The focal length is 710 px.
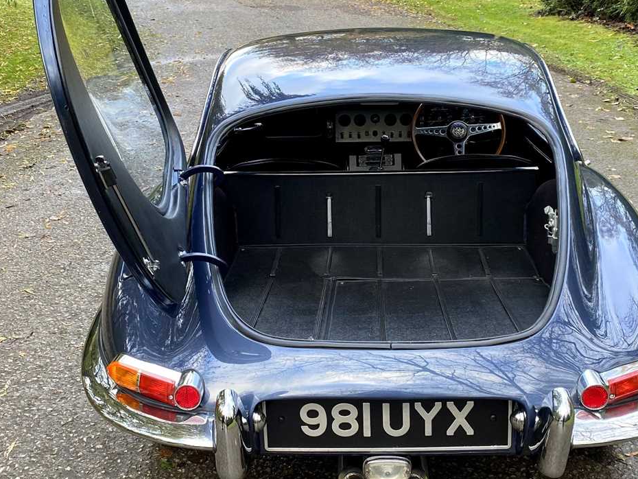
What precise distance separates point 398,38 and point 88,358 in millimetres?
2279

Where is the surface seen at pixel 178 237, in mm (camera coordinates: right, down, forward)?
(-525, -12, 2670)

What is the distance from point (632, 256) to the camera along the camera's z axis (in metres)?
2.70

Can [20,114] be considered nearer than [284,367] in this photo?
No

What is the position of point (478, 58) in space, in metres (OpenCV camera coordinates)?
(0.80, -0.90, 3.45)

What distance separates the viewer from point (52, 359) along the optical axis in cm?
364

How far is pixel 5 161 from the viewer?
671 centimetres

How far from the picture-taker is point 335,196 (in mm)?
3312

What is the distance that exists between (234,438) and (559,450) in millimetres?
964

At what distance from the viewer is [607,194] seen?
3104 mm

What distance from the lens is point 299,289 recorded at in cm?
301

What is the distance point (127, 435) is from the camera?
10.1 feet

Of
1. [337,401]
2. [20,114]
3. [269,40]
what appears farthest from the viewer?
[20,114]

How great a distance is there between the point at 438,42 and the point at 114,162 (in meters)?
2.13

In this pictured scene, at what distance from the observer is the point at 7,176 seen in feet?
20.7

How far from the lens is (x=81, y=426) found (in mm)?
3157

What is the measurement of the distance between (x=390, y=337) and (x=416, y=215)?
2.92 ft

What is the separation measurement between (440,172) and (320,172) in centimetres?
56

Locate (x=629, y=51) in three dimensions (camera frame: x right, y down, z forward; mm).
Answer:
(4683, -2835, 10314)

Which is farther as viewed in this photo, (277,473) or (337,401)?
(277,473)

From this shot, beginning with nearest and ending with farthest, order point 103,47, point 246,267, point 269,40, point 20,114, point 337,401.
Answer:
point 337,401, point 103,47, point 246,267, point 269,40, point 20,114

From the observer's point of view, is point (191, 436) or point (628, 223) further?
point (628, 223)

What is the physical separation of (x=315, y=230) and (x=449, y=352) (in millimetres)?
1227
